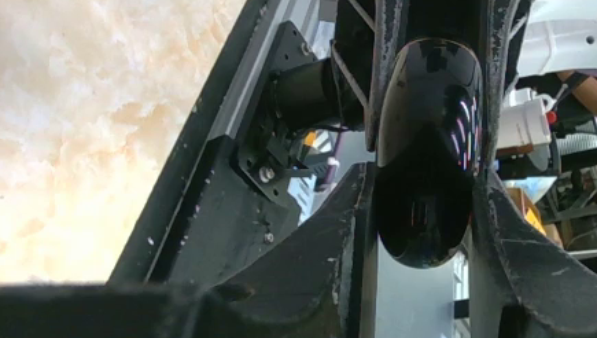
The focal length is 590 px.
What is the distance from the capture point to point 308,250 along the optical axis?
0.096 metres

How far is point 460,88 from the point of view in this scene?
0.409 ft

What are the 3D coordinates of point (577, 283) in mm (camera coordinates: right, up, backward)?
(38, -16, -77)

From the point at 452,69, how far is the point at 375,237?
41 millimetres

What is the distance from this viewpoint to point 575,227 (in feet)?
17.785

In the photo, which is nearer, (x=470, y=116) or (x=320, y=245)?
(x=320, y=245)

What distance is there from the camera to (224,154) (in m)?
0.496

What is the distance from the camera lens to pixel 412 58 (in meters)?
0.130

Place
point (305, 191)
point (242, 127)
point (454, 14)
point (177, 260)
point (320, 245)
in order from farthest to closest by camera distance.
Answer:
point (305, 191), point (242, 127), point (177, 260), point (454, 14), point (320, 245)

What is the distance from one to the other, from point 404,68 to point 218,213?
36.4cm

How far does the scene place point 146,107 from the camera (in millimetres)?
440

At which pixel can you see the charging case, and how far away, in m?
(428,138), 0.120 m

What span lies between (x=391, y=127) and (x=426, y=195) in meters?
0.016

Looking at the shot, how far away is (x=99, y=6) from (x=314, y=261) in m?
0.376

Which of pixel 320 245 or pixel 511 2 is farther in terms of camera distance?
pixel 511 2

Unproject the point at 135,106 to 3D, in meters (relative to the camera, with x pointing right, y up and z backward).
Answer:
(-0.108, 0.044, -0.431)

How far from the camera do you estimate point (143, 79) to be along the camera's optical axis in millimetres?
443

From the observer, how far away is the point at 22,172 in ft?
1.161
